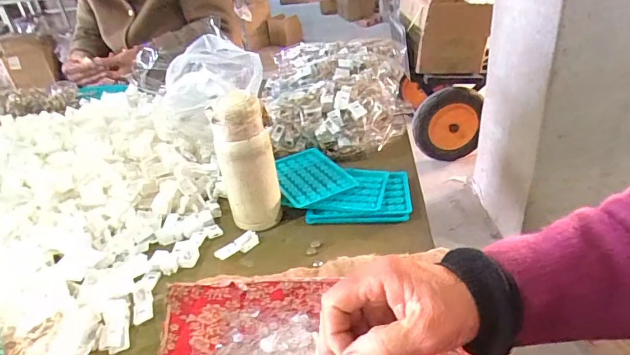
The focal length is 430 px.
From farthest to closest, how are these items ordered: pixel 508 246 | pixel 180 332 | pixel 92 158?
pixel 92 158 → pixel 180 332 → pixel 508 246

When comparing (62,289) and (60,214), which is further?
(60,214)

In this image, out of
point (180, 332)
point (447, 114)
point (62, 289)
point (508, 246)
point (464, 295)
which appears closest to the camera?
point (464, 295)

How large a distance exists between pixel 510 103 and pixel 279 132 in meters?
0.957

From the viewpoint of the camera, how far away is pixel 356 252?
1.608ft

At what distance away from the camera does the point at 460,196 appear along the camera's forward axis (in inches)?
66.27

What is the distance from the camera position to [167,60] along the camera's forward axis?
83.4 cm

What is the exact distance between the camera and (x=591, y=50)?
1.013 m

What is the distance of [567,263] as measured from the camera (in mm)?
304

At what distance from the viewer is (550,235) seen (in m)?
0.328

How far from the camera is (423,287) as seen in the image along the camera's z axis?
0.939 ft

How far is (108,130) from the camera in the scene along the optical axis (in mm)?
650

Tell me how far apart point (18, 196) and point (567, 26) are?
1.119 m

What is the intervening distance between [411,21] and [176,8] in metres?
0.981

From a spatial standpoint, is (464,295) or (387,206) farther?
(387,206)

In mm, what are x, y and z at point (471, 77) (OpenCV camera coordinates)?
(646, -413, 1771)

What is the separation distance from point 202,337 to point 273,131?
1.119 feet

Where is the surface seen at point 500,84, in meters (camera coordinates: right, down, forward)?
(0.579, -0.291, 1.345)

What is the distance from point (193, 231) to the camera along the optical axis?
565mm

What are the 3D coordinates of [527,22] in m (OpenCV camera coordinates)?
(0.554, -0.403, 1.121)

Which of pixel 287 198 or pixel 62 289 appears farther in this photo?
pixel 287 198

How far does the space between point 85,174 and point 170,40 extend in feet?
2.177

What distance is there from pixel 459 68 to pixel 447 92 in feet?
0.572
